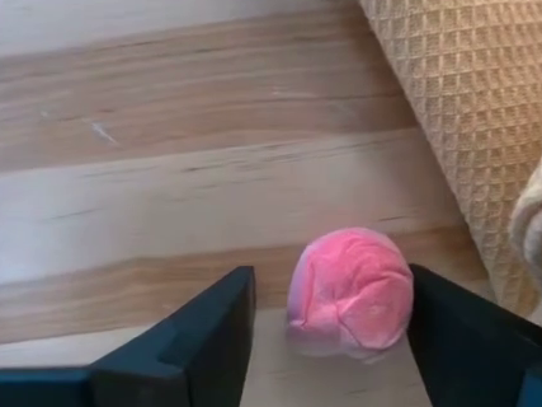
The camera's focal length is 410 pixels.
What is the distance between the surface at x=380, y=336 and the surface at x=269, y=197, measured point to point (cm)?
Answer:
4.7 centimeters
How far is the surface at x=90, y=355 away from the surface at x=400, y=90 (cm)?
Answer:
11.3 centimeters
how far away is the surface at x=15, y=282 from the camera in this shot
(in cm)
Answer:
11.5 centimeters
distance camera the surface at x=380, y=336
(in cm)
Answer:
8.8 centimeters
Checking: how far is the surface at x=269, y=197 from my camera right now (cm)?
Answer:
11.5 centimeters
